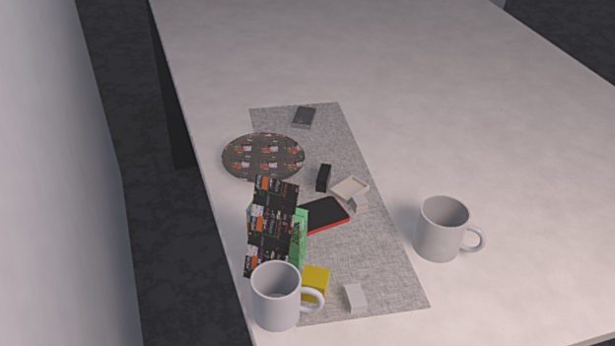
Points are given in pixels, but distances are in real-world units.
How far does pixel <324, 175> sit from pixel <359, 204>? About 9.7cm.
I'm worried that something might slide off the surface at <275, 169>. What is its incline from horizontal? About 0 degrees.
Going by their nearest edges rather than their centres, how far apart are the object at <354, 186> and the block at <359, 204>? About 0.8cm.
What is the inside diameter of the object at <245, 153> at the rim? About 17.4cm.
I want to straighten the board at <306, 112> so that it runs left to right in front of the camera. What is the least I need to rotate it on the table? About 79 degrees.
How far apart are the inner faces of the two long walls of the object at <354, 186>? About 4.1cm.
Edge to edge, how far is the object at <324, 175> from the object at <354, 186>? About 0.6cm.
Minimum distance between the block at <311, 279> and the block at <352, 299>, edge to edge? About 2.5cm.
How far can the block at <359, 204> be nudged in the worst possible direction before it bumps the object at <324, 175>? About 5.9cm.
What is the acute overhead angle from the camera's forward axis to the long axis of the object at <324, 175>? About 10 degrees.
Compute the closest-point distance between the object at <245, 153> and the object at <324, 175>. About 4.0cm.
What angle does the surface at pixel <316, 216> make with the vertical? About 90 degrees.
